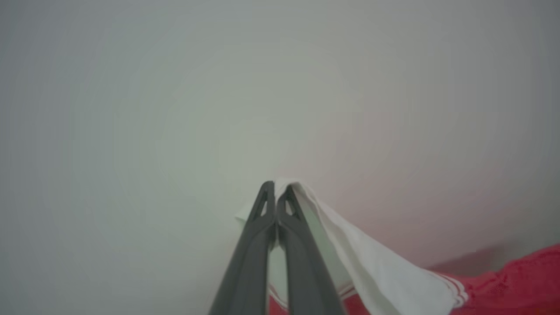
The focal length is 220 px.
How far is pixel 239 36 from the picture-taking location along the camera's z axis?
24.5 centimetres

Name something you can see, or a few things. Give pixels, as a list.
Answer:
- garment (384, 271)
